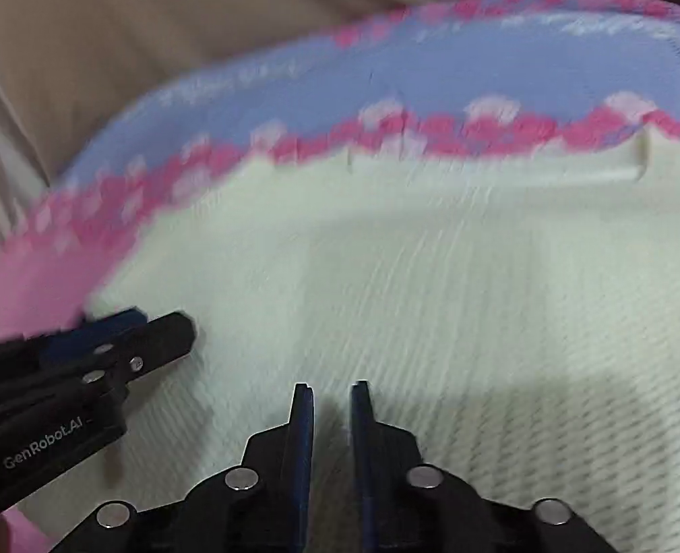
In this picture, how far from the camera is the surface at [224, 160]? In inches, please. 13 in
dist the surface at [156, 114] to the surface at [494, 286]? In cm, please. 46 cm
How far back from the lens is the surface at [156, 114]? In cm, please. 45 cm
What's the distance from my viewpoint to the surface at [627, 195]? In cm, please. 16 cm
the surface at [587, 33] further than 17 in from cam no
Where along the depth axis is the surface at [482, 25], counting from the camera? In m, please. 0.30 m
